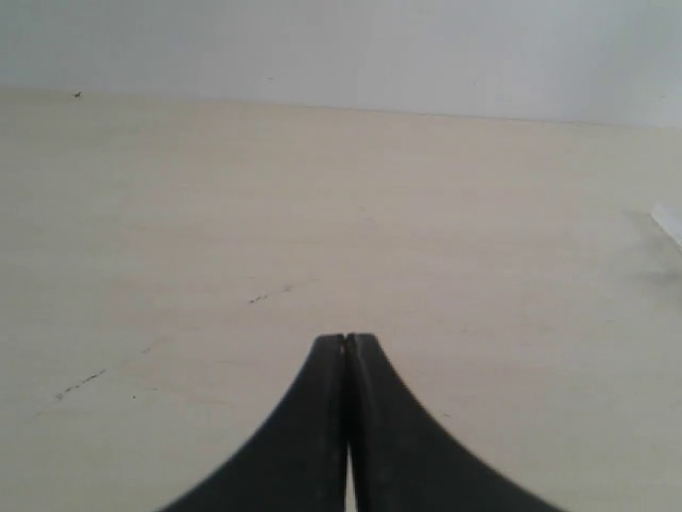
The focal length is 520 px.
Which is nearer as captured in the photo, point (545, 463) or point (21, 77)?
point (545, 463)

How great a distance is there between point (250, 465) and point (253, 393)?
0.253 m

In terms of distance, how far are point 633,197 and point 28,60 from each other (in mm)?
687

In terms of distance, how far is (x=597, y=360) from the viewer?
35.9 centimetres

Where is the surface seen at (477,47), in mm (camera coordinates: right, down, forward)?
(161, -247, 617)

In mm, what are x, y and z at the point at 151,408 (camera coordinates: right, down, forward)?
(-106, 85, 301)

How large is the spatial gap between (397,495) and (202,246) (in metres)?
0.375

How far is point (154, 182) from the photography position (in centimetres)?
48.5

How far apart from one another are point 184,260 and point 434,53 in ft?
1.315

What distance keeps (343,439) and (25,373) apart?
0.942 ft

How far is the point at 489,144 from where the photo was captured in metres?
0.612

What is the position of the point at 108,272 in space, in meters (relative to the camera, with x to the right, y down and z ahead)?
(-0.169, 0.011, 0.385)

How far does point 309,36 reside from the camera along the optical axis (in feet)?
1.982

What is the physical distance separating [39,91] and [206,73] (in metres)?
0.199

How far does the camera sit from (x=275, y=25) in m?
0.594

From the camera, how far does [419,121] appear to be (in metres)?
0.648

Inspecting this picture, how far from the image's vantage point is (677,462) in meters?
0.304

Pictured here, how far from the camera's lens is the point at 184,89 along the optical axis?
2.091 feet

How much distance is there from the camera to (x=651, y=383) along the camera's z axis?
34.8 centimetres

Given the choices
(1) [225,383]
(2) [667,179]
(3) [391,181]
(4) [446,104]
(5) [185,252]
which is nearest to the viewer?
(1) [225,383]

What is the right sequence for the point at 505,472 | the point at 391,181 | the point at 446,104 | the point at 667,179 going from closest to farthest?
the point at 505,472 < the point at 391,181 < the point at 667,179 < the point at 446,104

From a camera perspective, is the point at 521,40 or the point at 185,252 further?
the point at 521,40

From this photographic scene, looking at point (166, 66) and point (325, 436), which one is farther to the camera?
point (166, 66)
